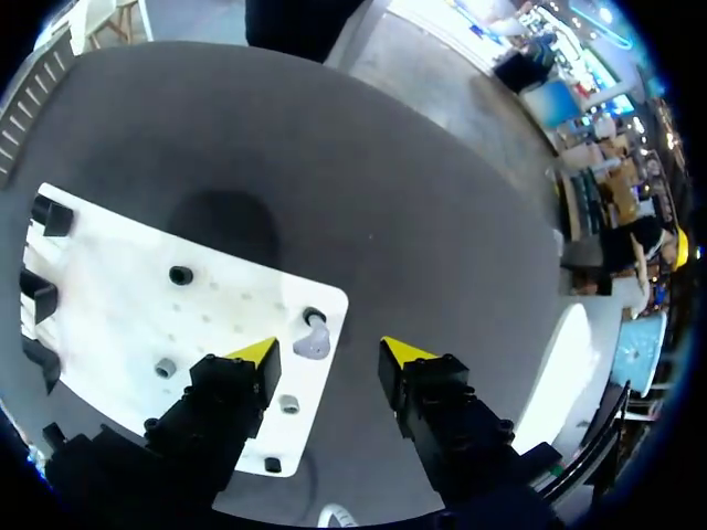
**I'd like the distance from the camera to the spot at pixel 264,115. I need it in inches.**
approx. 5.3 inches

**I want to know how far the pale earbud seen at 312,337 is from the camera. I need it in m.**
approx. 0.107 metres

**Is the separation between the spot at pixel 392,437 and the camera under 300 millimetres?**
yep

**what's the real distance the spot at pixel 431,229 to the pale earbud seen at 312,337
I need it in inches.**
approx. 4.7 inches

